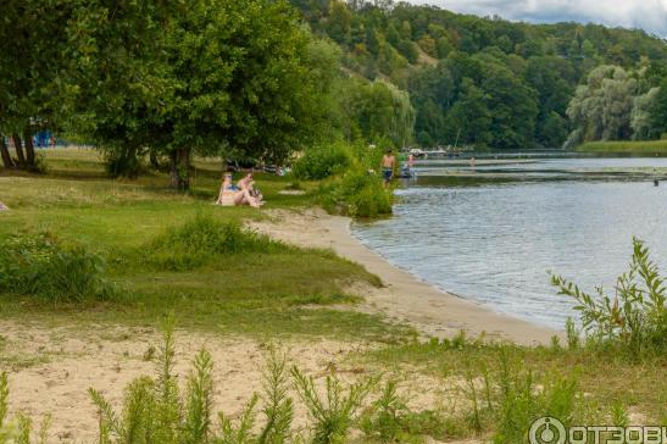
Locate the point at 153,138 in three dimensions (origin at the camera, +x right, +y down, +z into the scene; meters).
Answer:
(-6.26, -2.90, 33.61)

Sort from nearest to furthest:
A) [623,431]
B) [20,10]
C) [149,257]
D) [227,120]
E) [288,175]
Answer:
[623,431], [20,10], [149,257], [227,120], [288,175]

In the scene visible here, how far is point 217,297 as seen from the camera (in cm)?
1383

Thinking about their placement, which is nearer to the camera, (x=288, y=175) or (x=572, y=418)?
(x=572, y=418)

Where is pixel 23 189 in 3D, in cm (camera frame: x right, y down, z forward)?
(-898, -94, 2816)

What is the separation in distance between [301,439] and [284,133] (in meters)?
28.5

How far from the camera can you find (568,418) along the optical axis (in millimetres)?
6097

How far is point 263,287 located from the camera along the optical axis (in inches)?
585

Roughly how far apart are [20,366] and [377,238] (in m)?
20.4

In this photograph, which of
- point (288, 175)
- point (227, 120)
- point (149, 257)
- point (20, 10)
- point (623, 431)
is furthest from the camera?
point (288, 175)

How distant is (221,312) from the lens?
40.9 ft

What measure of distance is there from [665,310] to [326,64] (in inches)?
2190

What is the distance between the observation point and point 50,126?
61.0 ft

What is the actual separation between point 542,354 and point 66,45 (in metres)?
7.37

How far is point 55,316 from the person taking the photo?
11578 mm

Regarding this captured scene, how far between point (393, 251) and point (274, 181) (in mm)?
27904

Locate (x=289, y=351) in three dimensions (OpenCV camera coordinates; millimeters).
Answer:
(-411, 1215, 9050)

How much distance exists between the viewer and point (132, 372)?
344 inches

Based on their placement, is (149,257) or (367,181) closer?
(149,257)

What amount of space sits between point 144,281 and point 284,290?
2175 millimetres

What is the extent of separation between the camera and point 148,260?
54.3 feet

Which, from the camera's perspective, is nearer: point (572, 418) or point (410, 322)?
point (572, 418)

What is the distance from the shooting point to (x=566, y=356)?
946 centimetres
